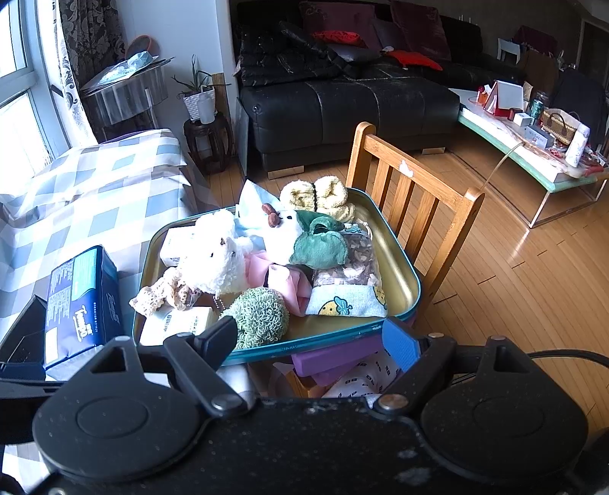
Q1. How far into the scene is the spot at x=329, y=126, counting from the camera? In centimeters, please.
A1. 98.7 cm or so.

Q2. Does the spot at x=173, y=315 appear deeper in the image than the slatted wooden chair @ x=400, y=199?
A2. no

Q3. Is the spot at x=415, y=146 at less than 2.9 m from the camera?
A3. yes

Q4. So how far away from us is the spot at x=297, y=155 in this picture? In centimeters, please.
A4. It's 106.9 cm away.

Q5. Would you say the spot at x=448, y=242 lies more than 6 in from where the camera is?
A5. yes

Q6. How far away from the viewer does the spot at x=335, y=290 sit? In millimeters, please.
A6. Looks like 268 mm.

